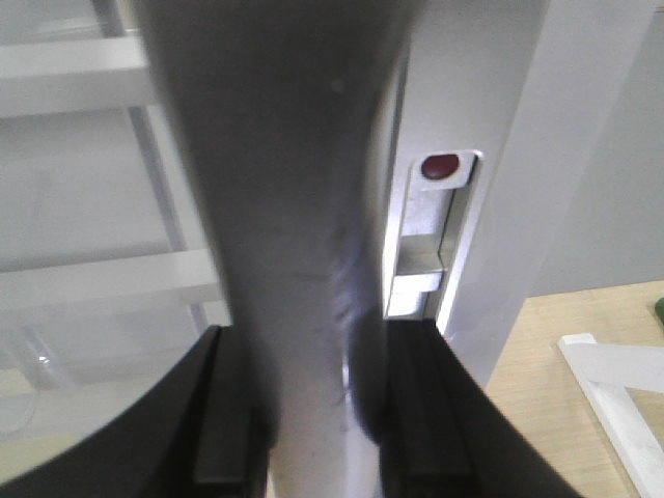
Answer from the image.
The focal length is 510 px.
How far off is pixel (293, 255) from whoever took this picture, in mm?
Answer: About 60 mm
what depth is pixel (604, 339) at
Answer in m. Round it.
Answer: About 1.15 m
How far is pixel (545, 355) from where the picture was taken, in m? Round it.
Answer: About 1.12 m
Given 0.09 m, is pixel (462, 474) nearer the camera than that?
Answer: Yes
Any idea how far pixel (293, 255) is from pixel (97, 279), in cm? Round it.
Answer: About 15 cm
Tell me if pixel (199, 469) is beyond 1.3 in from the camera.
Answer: Yes
